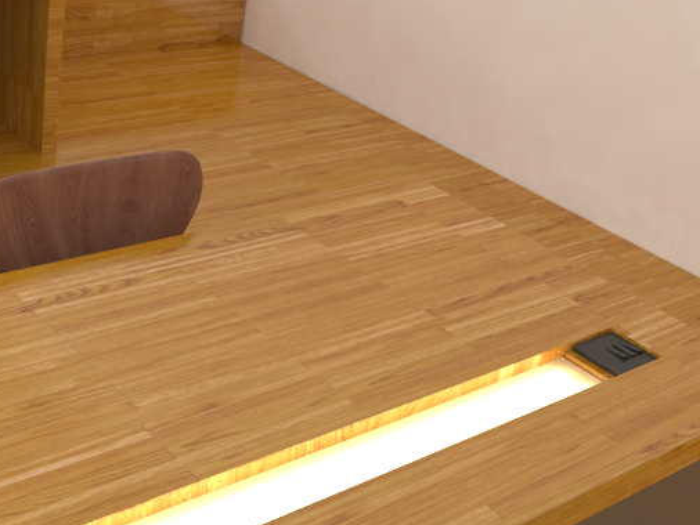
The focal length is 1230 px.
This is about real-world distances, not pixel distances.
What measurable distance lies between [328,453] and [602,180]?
7.88ft

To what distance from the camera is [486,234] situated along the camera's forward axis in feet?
6.76

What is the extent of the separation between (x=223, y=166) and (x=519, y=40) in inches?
39.8

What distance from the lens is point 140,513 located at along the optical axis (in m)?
1.32

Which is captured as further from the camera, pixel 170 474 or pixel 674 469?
pixel 674 469

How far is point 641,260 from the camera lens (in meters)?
3.55

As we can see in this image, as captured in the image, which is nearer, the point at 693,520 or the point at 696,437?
the point at 696,437

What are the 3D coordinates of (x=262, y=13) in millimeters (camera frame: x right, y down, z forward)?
(-346, -984, 4778)

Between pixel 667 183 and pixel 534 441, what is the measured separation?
7.08 ft

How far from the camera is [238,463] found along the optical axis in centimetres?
140

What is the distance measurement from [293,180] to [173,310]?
205cm

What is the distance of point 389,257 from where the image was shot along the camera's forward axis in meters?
1.93

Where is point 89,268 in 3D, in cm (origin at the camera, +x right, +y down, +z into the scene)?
(-37, 1, 175)

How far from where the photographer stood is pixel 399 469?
1.43 meters

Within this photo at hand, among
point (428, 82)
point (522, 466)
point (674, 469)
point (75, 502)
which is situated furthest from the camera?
point (428, 82)

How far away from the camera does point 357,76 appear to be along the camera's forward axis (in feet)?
14.5

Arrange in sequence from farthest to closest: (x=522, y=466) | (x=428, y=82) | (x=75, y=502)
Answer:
(x=428, y=82), (x=522, y=466), (x=75, y=502)

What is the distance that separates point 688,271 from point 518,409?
6.75 ft

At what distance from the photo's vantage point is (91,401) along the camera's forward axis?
146 cm

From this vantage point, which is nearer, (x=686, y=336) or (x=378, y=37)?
(x=686, y=336)

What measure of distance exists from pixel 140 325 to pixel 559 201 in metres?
2.41

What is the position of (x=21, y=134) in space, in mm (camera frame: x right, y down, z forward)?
(-992, -387, 3683)

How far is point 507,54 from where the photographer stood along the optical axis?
3.88m
